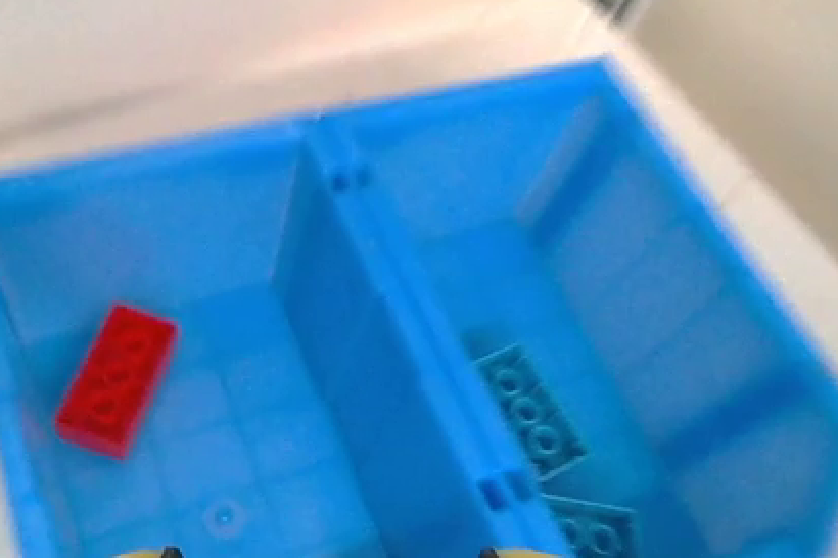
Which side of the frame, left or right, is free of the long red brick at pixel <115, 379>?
right
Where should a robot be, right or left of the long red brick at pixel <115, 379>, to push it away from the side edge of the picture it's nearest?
left
